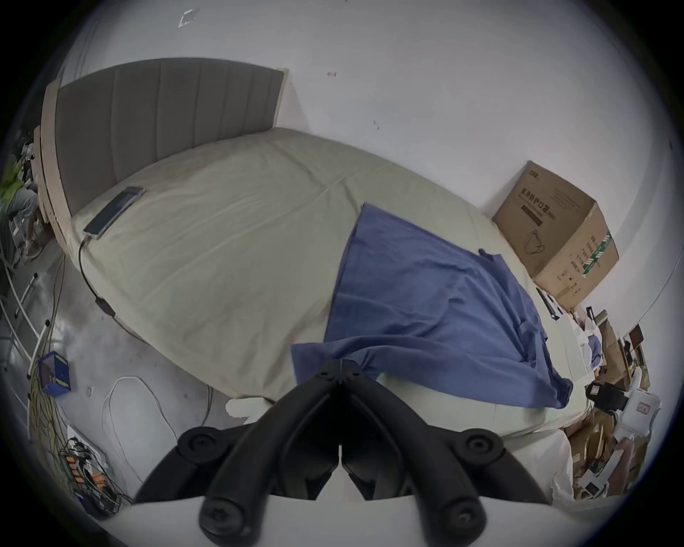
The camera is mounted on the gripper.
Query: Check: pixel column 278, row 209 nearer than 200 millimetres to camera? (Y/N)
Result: N
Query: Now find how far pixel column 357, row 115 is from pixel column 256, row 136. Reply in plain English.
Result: approx 567 millimetres
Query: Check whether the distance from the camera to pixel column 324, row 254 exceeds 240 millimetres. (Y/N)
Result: Y
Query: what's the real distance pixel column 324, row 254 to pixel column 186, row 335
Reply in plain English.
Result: It's about 218 millimetres.
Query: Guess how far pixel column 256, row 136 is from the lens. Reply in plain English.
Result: It's 687 millimetres away.
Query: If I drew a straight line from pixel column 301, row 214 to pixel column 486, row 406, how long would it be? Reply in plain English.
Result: 444 millimetres or so.
